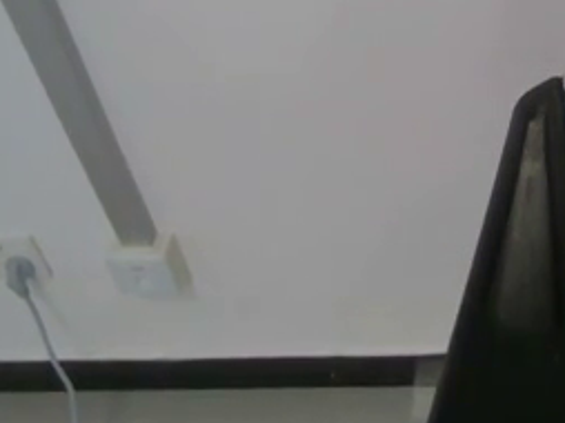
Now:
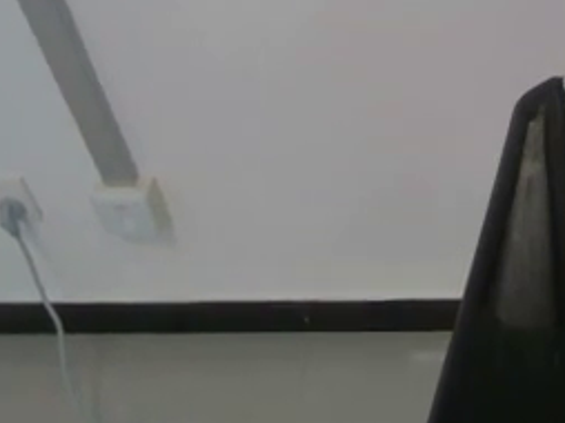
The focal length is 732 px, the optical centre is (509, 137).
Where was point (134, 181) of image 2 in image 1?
[152, 240]
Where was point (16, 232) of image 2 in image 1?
[24, 291]
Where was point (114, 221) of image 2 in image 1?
[130, 280]
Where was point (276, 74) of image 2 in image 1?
[307, 129]
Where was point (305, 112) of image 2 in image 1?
[338, 167]
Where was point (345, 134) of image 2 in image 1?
[380, 190]
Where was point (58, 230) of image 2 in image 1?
[70, 288]
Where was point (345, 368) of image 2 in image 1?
out of view
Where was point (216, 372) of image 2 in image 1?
out of view
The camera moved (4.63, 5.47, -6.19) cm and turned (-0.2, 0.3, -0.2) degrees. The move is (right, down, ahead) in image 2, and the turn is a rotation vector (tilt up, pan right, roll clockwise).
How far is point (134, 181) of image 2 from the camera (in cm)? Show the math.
In image 1: (152, 240)
Lens distortion: small
Without the rotation = (152, 240) rotated by (0.2, -0.3, 0.2) degrees = (147, 236)
Parallax in y = 236 - 181 = 55 px
Pixels from centre = 236 - 137 = 99 px
Depth = (focal length * move down - pixels from centre * move ahead) / parallax = (732 * 5.47 - 99 * (-6.19)) / 55 = (4004.04 - (-612.81)) / 55 = 4616.85 / 55 = 83.9 cm
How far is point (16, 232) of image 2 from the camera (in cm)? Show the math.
In image 1: (24, 291)
Lens distortion: small
Without the rotation = (24, 291) rotated by (0.2, -0.3, 0.2) degrees = (18, 287)
Parallax in y = 287 - 232 = 55 px
Pixels from centre = 287 - 137 = 150 px
Depth = (focal length * move down - pixels from centre * move ahead) / parallax = (732 * 5.47 - 150 * (-6.19)) / 55 = (4004.04 - (-928.5)) / 55 = 4932.54 / 55 = 89.7 cm
